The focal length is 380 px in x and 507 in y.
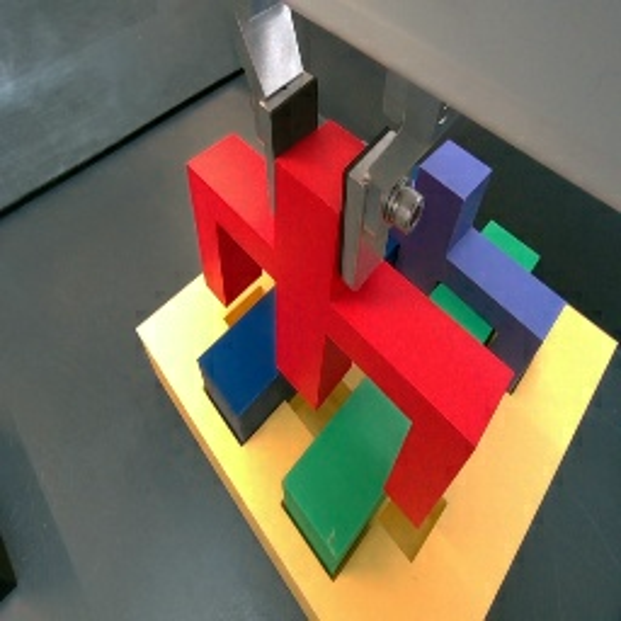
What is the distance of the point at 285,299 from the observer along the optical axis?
16.7 cm

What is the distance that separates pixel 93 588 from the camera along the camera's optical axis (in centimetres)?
23.2

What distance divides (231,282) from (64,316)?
0.195 meters

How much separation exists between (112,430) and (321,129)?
0.233 m

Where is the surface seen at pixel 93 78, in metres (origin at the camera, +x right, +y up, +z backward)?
(-0.231, 0.191, -0.411)

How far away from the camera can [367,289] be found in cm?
14.8

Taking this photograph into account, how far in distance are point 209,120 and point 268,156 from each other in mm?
358

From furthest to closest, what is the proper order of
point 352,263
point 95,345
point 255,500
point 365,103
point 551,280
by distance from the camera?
point 365,103 → point 551,280 → point 95,345 → point 255,500 → point 352,263

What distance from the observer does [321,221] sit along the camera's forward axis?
0.418 ft

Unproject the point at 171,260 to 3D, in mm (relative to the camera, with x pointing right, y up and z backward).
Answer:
(-124, 35, -353)

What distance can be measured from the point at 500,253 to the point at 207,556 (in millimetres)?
233

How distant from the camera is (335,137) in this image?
14.0 cm

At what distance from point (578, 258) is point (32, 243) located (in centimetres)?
49.6

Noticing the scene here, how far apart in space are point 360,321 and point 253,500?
0.356 ft

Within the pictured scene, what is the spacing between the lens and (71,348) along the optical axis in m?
0.309

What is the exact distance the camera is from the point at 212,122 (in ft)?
1.477

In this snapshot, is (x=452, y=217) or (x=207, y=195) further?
(x=452, y=217)

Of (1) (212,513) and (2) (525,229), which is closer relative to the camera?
(1) (212,513)

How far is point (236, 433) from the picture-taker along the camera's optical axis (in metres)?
0.212

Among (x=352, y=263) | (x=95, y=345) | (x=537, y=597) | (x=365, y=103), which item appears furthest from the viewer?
(x=365, y=103)

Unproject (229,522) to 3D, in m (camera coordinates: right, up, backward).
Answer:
(-0.049, -0.106, -0.250)

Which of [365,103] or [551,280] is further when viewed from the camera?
[365,103]

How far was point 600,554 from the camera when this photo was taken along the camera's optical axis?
0.244 metres
